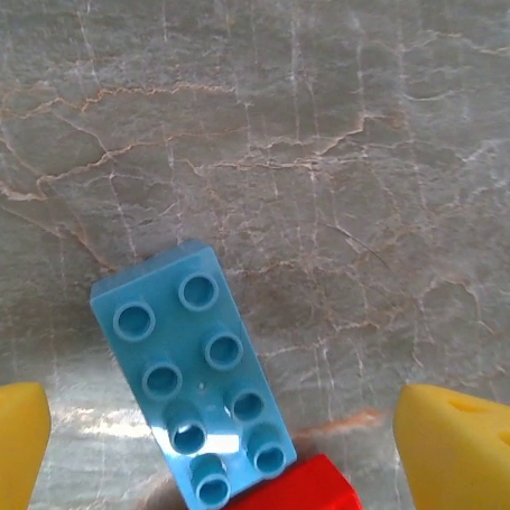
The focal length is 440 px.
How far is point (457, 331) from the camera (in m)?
0.15
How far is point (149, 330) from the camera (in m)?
0.10
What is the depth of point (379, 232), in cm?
13.9
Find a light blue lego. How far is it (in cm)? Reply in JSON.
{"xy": [167, 313], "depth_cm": 10.5}
